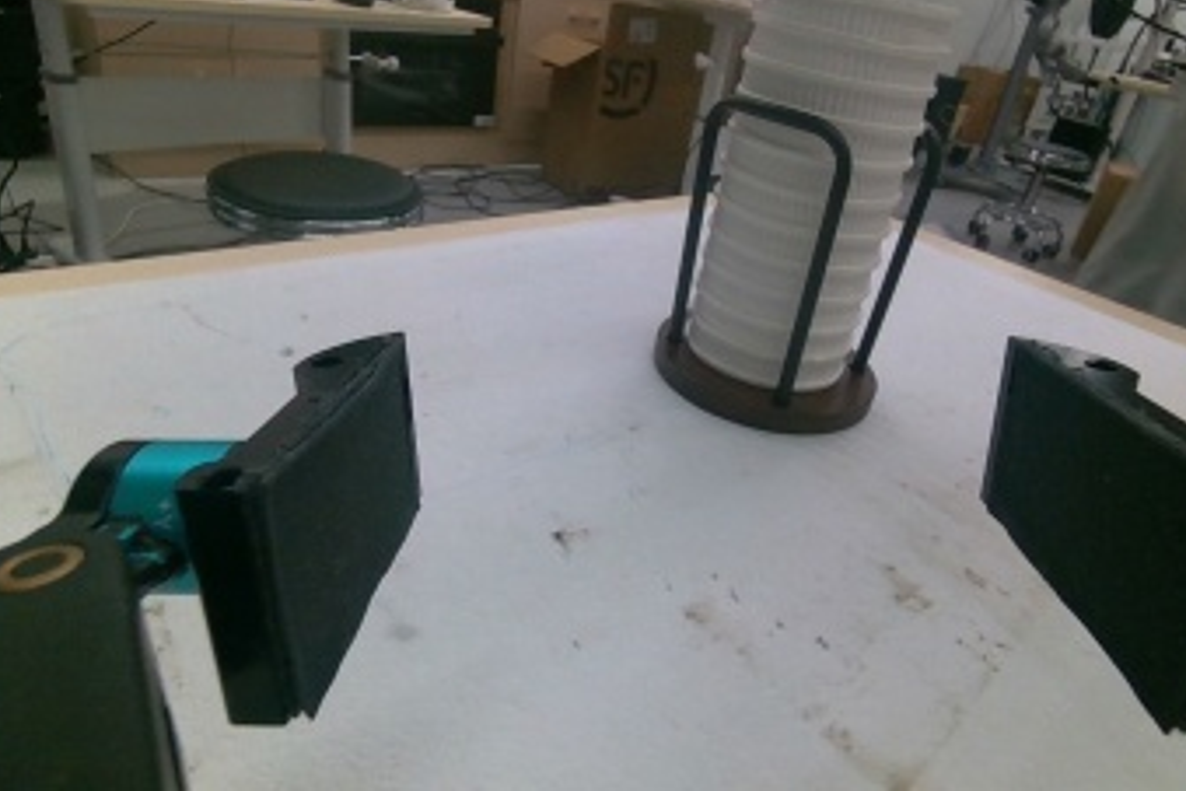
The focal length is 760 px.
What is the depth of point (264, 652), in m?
0.063
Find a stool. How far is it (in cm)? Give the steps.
Position in the image: (295, 190)
Opposite edges: (208, 194), (421, 194)
Apparent size = 421 - 208 = 213 px
Real size ~ 30.3 cm
Depth = focal length * real size / apparent size = 760 * 30.3 / 213 = 108.1 cm
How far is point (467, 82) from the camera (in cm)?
275.8
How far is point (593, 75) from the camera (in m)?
2.583
